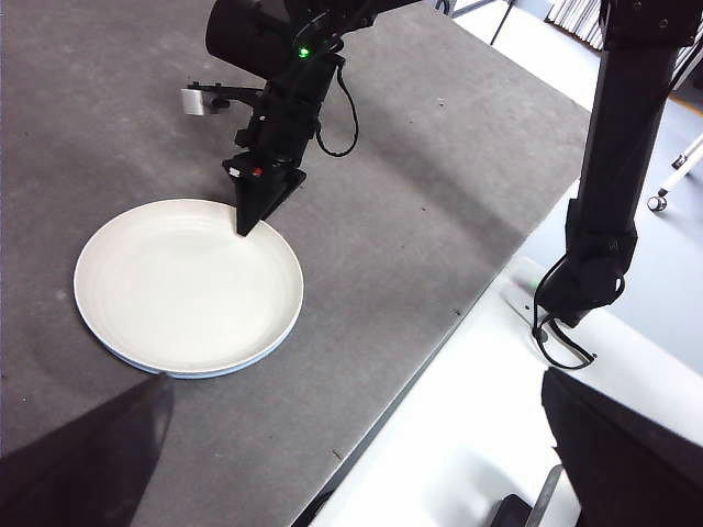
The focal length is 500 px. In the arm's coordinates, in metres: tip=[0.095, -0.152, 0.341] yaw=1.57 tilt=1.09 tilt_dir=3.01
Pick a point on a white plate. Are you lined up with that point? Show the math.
White plate: pixel (189, 299)
Going straight down, the gripper lands: below the picture
Offset right in the picture: about -0.100 m
Offset up in the picture: about 0.239 m
Picture right, in the arm's axes = (cos(yaw), sin(yaw)) = (cos(1.57), sin(1.57)) = (0.001, 1.000)
Picture up, in the arm's axes = (-sin(yaw), cos(yaw)) = (-1.000, 0.001)
Move = offset right * picture right + offset up * picture up = -0.100 * (0.001, 1.000) + 0.239 * (-1.000, 0.001) = (-0.239, -0.100) m
Goal = tip + move = (0.095, -0.152) + (-0.239, -0.100) = (-0.144, -0.252) m
Length of the move = sqrt((-0.239)^2 + (-0.100)^2) = 0.259 m
Lined up (within 0.02 m)? 0.259 >= 0.02, so no
